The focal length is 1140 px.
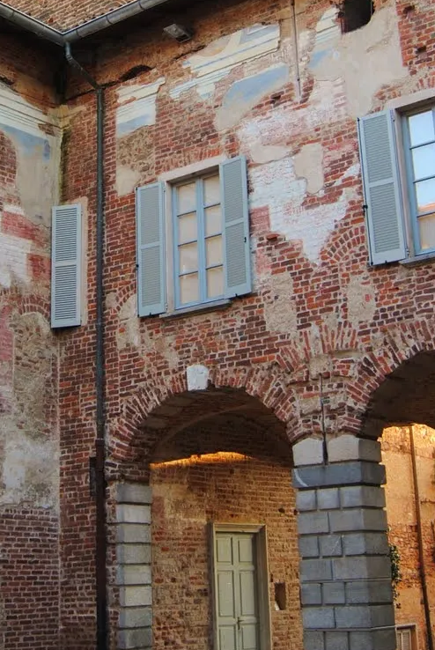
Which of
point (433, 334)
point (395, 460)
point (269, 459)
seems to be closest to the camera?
point (433, 334)

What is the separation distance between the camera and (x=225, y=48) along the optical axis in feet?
40.5

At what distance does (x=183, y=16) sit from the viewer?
12.8 m

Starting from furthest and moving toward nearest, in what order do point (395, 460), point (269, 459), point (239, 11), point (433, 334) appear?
point (395, 460)
point (269, 459)
point (239, 11)
point (433, 334)

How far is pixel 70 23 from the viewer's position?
16285 millimetres

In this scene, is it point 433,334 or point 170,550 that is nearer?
point 433,334

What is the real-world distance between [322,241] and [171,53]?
3.25 metres

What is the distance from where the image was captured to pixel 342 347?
35.7 ft

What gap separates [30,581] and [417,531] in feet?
28.7

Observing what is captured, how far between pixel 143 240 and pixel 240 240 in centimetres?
132

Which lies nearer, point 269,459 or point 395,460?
point 269,459

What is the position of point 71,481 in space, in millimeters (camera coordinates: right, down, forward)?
(-1621, 1716, 12889)

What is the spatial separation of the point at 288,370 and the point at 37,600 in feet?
12.6

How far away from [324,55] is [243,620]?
729 centimetres

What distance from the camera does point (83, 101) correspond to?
1369 centimetres

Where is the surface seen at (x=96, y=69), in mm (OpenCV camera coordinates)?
(-1472, -3108, 13599)

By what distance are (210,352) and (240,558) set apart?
4155mm

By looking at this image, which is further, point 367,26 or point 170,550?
point 170,550

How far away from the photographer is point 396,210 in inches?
419

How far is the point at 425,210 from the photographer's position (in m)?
10.7

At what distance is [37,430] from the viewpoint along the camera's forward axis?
1287 centimetres

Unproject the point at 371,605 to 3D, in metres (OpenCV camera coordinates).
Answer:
(1.34, 2.43, 10.46)

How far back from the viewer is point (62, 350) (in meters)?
13.2
